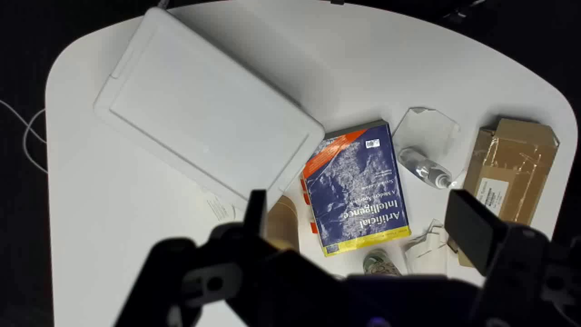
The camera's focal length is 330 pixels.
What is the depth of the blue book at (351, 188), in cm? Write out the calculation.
Real size ~ 17.8 cm
Edges: (309, 199), (398, 177)
Size in pixels = sqrt((398 - 309)**2 + (199 - 177)**2) = 92 px
Depth = focal length * real size / size in pixels = 330 * 17.8 / 92 = 63.8 cm
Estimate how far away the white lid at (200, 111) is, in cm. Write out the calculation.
Real size ~ 33.1 cm
Edges: (122, 57), (295, 176)
Size in pixels = sqrt((295 - 122)**2 + (176 - 57)**2) = 210 px
Depth = focal length * real size / size in pixels = 330 * 33.1 / 210 = 52.0 cm
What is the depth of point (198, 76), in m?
0.521
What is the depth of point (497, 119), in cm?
66.4
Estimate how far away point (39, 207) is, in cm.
159.6
